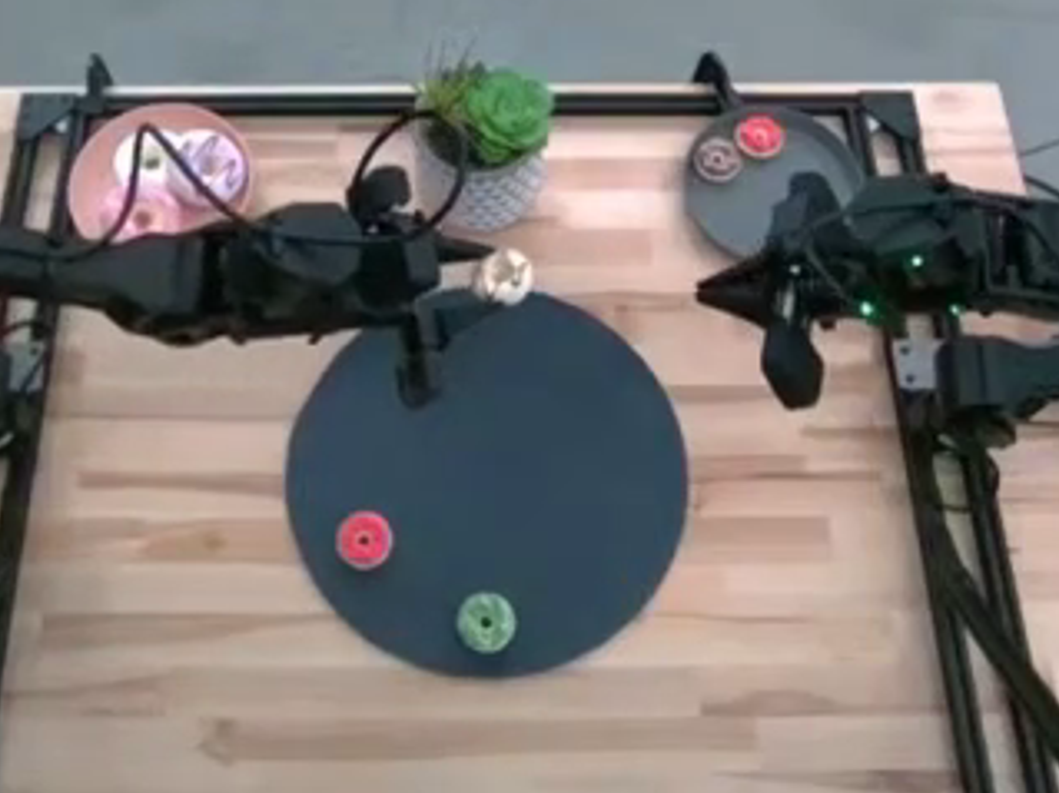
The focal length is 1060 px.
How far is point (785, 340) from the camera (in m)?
0.751
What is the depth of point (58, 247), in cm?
71.6
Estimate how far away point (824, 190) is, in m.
0.831
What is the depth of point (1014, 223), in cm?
71.5
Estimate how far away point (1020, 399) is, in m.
0.881
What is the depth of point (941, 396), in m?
0.927
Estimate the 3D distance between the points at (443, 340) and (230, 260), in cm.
17.1
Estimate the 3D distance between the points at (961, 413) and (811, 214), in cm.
29.1
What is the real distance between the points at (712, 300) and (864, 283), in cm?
12.8
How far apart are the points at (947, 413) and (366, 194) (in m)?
0.536
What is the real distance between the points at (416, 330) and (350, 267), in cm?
7.0
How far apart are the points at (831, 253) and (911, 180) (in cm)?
8.4
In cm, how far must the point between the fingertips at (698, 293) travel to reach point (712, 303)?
1.6
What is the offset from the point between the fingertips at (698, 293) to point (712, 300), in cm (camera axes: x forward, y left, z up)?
-1.7, -0.7, -0.5
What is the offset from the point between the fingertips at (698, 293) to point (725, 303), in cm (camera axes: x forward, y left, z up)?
-2.4, -1.5, -0.7
